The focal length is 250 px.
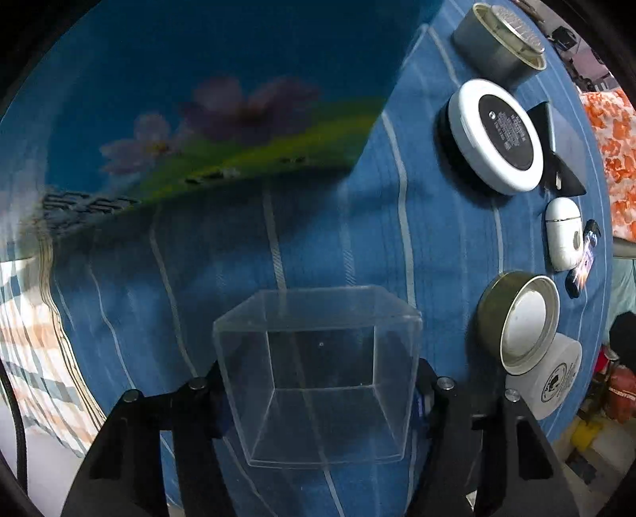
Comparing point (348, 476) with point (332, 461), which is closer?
point (332, 461)

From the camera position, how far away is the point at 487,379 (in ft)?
0.441

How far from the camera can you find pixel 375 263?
0.401ft

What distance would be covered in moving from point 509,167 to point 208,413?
0.627ft

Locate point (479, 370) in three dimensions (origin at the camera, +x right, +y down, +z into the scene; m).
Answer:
(0.113, 0.070, 0.133)

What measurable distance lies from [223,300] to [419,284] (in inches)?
4.13

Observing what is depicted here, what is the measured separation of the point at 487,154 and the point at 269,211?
125mm

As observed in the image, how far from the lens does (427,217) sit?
0.397 feet

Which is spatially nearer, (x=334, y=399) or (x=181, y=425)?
(x=181, y=425)

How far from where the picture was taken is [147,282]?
117 mm

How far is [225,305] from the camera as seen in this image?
0.121m

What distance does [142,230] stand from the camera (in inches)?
4.46

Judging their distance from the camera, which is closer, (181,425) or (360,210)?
(181,425)

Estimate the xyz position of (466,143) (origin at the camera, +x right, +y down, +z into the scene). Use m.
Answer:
(0.082, -0.070, 0.103)

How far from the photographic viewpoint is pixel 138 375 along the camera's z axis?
12.1cm

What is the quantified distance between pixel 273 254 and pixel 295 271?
0.045 ft

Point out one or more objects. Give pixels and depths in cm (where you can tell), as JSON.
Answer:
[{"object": "blue striped tablecloth", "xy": [358, 222], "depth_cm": 12.0}, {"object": "clear plastic cube box", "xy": [318, 378]}]

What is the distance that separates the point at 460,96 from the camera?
97mm
